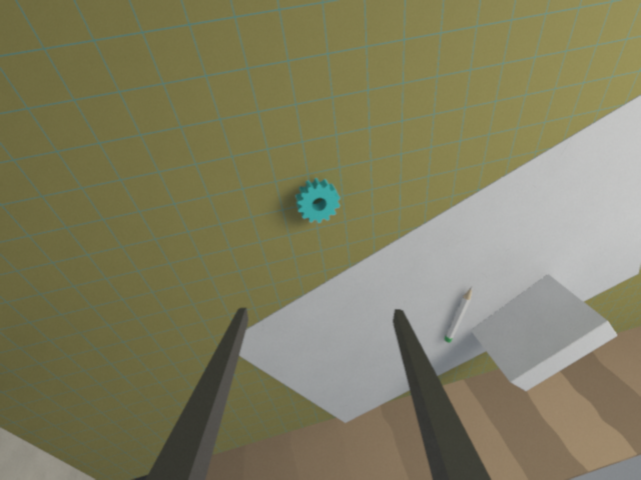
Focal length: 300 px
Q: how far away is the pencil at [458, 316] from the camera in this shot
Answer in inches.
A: 14.6
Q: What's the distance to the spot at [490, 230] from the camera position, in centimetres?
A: 30.9
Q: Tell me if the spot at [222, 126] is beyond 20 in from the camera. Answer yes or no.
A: no
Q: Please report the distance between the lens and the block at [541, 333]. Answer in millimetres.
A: 349
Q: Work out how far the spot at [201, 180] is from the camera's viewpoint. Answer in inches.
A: 8.5
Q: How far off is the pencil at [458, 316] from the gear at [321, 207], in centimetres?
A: 24.6
